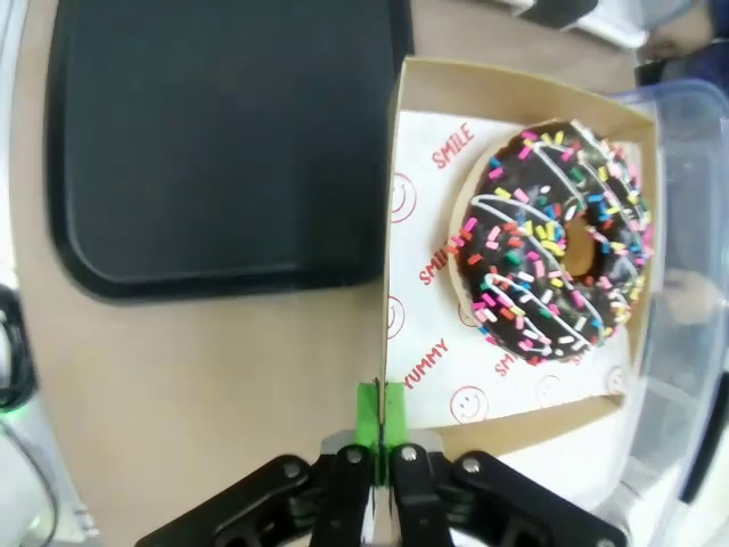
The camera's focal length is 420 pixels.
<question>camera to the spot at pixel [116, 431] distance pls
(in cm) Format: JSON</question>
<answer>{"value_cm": 27.4}</answer>
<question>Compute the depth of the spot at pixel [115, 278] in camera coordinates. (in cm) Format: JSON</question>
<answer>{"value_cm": 25.2}</answer>
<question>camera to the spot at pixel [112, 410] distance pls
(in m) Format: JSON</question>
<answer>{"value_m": 0.270}</answer>
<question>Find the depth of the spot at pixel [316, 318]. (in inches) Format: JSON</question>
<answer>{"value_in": 10.9}</answer>
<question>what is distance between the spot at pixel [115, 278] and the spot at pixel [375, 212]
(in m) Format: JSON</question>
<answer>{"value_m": 0.184}</answer>
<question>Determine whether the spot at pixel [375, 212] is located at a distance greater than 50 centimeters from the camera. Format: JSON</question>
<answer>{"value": false}</answer>
